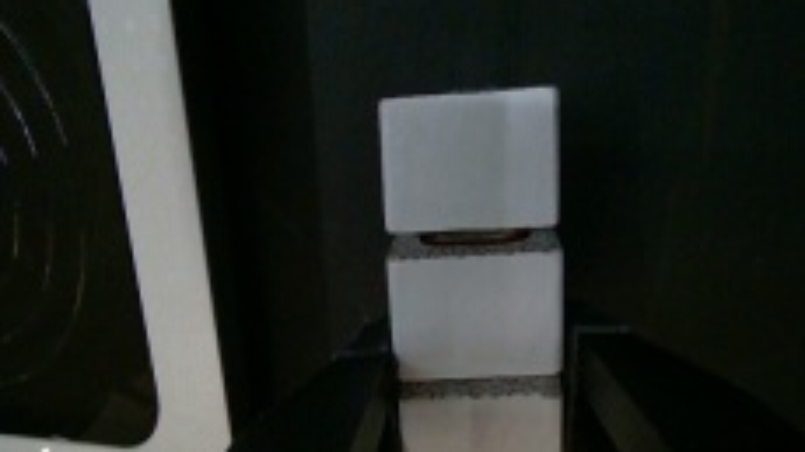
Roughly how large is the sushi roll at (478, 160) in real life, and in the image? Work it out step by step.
True size ~ 3.4 cm
Edges: (384, 163), (558, 158)
Size in pixels = sqrt((558 - 384)**2 + (163 - 158)**2) = 174 px
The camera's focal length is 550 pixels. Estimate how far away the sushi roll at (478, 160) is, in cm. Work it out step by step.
Depth = focal length * true size / size in pixels = 550 * 3.4 / 174 = 10.7 cm
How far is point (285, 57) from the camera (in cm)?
14.9
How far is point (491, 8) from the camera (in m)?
0.140
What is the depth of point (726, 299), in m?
0.153
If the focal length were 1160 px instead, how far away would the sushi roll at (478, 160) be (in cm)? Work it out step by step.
Depth = focal length * true size / size in pixels = 1160 * 3.4 / 174 = 22.7 cm
